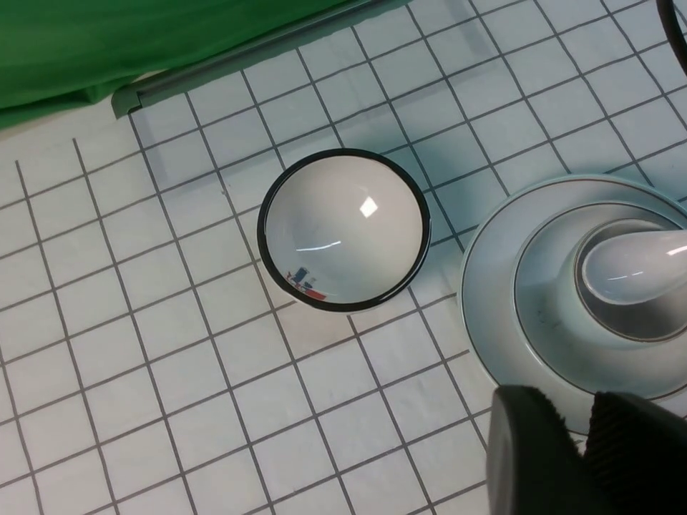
**Question:** For this image, is the spoon at (640, 265) less than 58cm away from the camera?
A: Yes B: No
**Answer:** A

**Question:** Please tell me the depth of the plate at (487, 286) as seen from the camera.
A: 23cm B: 43cm
**Answer:** B

**Question:** If I'm looking through this camera, how far away is the spot at (119, 252)?
A: 79cm B: 47cm C: 28cm D: 17cm
**Answer:** B

**Question:** What's the range from the camera to the spot at (240, 418)?
A: 20cm B: 43cm C: 95cm
**Answer:** B

**Question:** The spot at (468, 126) — depth?
A: 35cm B: 24cm C: 49cm
**Answer:** C

**Question:** What's the distance from my viewpoint to the spot at (527, 149)?
A: 496cm B: 105cm C: 228cm D: 48cm
**Answer:** D

**Question:** The spot at (529, 338) and the spot at (61, 187): which one is nearer to the camera?
A: the spot at (61, 187) B: the spot at (529, 338)
**Answer:** B

